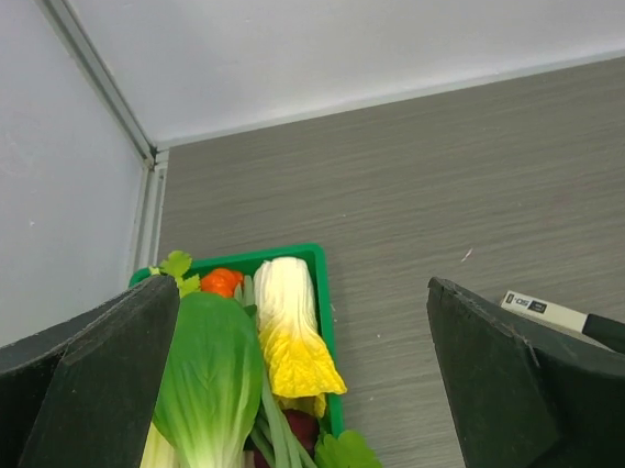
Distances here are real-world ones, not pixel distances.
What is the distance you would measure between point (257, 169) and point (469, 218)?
0.333m

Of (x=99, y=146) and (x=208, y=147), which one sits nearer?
(x=99, y=146)

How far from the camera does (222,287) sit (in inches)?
19.46

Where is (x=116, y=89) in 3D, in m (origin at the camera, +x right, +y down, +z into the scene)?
(-0.322, -0.238, 0.704)

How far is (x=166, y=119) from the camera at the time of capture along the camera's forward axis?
30.44 inches

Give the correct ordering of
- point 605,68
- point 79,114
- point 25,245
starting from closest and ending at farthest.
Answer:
point 25,245
point 79,114
point 605,68

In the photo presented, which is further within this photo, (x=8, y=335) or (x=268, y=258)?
(x=268, y=258)

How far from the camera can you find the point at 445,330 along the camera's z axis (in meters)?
0.130

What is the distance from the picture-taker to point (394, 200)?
0.623 metres

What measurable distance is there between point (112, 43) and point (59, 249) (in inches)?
13.39

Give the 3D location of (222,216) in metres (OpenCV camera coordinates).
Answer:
(-0.136, -0.026, 0.653)

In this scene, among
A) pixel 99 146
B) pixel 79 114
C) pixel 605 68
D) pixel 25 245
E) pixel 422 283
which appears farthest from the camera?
pixel 605 68

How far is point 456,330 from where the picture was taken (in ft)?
0.397

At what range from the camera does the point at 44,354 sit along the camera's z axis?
0.078 metres

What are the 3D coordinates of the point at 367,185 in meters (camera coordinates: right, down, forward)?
(0.082, -0.073, 0.647)

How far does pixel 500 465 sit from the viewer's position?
95 mm

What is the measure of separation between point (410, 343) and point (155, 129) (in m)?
0.586

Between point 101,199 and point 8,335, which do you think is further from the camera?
point 101,199

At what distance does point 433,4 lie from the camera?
0.664 m

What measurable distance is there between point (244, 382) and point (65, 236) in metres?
0.323

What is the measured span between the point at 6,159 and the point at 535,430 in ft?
1.768

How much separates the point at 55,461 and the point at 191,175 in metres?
0.671

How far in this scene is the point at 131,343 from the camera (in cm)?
10.9
